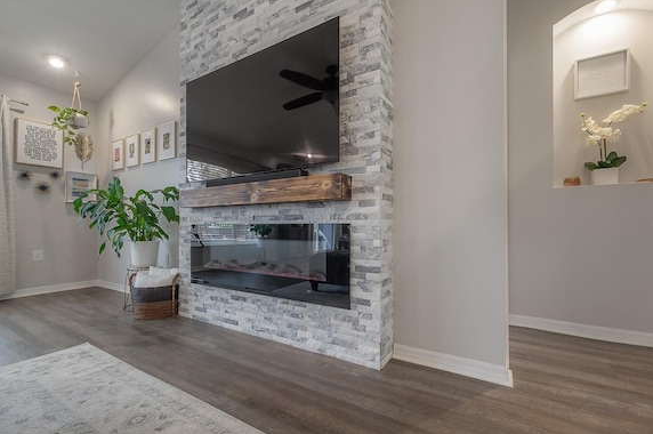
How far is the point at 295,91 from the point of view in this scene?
2.12 m

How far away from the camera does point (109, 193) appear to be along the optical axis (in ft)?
10.5

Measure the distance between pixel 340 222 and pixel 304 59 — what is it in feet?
3.67

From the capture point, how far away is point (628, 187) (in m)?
2.28

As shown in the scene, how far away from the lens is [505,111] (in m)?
1.69

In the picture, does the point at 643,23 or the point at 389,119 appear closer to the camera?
the point at 389,119

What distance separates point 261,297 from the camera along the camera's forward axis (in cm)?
234

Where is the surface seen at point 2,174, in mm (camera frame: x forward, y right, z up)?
(3523, -3717, 485)

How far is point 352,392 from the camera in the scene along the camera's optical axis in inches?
61.0

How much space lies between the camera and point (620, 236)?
2289 millimetres

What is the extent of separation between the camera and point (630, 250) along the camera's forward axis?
88.7 inches

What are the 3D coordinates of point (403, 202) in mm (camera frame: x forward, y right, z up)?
(1994, 505, 90)

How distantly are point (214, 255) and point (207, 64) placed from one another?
1.74m

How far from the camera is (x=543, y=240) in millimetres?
2581

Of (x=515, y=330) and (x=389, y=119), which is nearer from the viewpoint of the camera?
(x=389, y=119)

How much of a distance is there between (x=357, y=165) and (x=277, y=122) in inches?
27.4

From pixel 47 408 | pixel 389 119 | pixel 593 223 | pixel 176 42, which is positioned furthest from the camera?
pixel 176 42

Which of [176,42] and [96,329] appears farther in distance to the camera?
[176,42]

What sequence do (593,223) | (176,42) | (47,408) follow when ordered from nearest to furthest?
(47,408) < (593,223) < (176,42)

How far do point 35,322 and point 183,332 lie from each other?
147 centimetres

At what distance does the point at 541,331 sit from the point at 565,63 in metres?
2.37

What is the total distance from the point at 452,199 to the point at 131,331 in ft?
8.62

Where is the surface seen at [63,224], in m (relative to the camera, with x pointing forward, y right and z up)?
(4.12, -3.55, -0.11)
